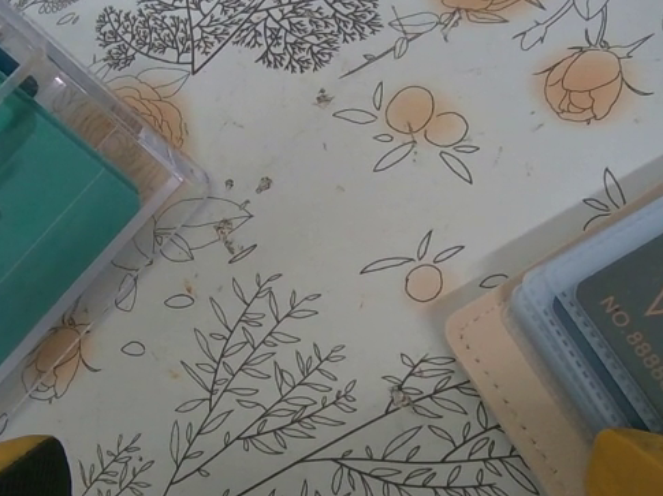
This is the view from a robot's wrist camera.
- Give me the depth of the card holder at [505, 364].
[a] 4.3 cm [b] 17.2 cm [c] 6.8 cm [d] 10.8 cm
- [d] 10.8 cm
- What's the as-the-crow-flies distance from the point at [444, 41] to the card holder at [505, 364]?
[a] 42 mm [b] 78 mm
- [b] 78 mm
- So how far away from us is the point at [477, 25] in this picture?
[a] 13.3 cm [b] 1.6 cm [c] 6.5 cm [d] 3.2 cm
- [a] 13.3 cm
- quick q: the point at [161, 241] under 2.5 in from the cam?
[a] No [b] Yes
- [a] No
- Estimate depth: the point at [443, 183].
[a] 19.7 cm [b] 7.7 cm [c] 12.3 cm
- [c] 12.3 cm
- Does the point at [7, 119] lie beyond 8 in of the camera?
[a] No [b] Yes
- [a] No
